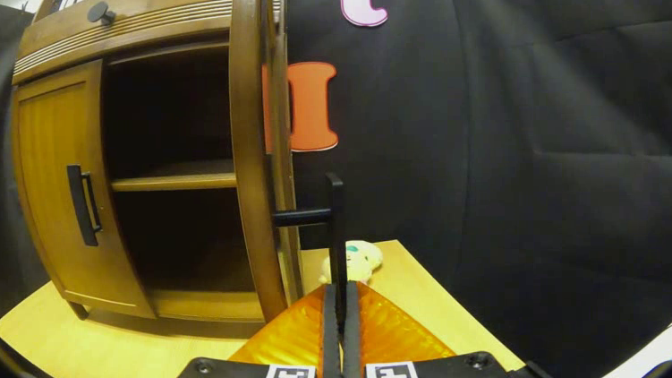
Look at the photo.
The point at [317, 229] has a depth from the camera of 106.1 cm.
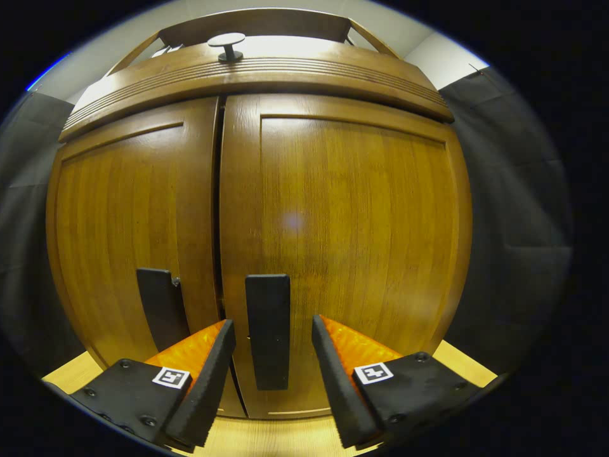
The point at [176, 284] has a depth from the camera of 14.3 cm.
